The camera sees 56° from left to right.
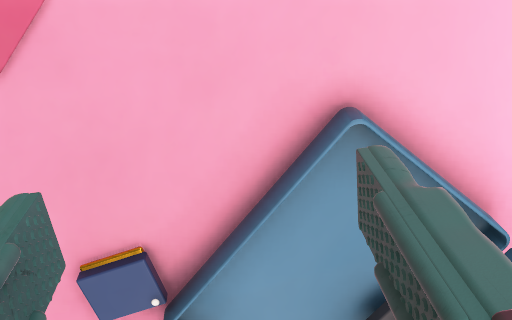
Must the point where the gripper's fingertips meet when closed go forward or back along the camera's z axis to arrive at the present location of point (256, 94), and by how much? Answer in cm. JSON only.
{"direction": "forward", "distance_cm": 16.7}

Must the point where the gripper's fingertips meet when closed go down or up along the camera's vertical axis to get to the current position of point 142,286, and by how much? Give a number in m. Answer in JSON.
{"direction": "down", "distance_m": 0.078}

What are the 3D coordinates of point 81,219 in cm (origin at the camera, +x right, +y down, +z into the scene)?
(-12.5, 4.3, 34.7)

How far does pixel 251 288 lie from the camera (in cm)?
38.1

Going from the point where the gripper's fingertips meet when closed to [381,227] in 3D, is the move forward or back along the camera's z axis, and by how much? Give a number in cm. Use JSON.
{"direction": "back", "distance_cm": 2.2}

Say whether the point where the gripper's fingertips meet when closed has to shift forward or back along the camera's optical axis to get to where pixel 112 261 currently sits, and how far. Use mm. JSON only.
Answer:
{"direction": "forward", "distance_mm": 207}

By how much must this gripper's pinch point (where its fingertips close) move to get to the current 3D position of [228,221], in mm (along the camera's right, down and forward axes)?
(-5, 30, 206)

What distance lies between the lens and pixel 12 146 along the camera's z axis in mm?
320

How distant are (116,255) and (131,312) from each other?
4.7 cm

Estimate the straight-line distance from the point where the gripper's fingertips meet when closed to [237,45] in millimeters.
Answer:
176

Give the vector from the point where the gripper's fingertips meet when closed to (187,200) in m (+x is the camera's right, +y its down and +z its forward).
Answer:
(-0.034, 0.014, 0.196)

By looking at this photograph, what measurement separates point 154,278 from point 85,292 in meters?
0.051

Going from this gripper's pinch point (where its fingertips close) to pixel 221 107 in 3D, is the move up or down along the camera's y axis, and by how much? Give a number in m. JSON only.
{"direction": "up", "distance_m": 0.050}

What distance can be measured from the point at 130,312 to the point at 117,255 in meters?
0.047

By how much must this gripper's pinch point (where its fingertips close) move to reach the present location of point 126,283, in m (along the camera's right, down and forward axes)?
(-0.080, 0.076, 0.204)

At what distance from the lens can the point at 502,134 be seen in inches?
13.63

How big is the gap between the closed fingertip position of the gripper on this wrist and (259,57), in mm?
177

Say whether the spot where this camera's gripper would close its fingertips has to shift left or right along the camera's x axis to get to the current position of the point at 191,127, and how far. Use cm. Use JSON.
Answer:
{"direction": "left", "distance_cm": 2.8}

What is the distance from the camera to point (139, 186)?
0.340 m

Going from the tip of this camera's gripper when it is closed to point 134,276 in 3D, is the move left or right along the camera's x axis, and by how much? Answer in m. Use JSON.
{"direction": "left", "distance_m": 0.073}
